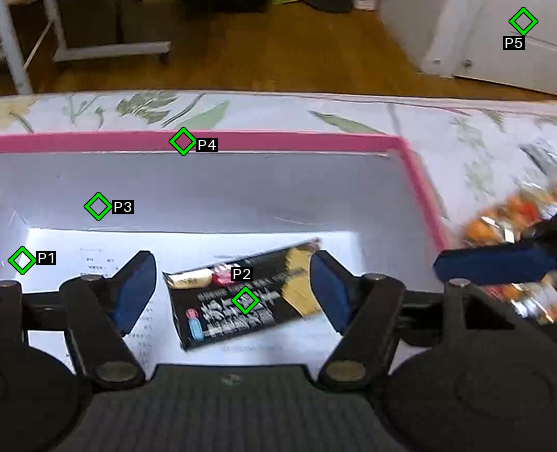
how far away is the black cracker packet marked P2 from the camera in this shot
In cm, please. 26.1cm
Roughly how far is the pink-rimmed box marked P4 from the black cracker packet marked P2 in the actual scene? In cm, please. 11.3cm
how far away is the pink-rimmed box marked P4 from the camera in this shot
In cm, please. 22.1cm
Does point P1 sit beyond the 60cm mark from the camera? no
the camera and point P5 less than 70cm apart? no
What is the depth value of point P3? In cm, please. 26.2cm
